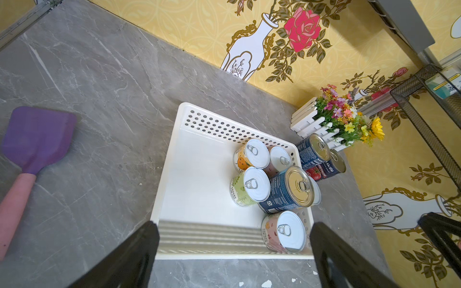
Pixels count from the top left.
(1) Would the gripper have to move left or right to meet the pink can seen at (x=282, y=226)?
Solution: right
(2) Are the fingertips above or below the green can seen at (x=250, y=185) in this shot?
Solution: below
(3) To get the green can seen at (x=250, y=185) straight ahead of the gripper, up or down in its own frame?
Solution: down
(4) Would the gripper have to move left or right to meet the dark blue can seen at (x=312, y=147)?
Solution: right
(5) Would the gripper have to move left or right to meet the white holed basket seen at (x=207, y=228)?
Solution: left
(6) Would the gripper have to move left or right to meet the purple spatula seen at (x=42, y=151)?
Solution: left
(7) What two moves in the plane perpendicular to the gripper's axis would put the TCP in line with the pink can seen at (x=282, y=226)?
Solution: 10.8 centimeters right, 22.0 centimeters down
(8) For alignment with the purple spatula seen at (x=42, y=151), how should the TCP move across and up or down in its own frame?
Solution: 29.8 centimeters left, 4.2 centimeters down
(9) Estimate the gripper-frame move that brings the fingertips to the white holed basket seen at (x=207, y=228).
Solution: 4.9 centimeters left, 21.1 centimeters down, 15.4 centimeters forward
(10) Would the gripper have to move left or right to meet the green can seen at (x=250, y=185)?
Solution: right
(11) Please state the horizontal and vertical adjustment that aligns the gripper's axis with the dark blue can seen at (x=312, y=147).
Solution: 23.2 centimeters right, 13.7 centimeters down
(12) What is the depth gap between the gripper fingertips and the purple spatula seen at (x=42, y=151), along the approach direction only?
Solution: 15.5 centimeters
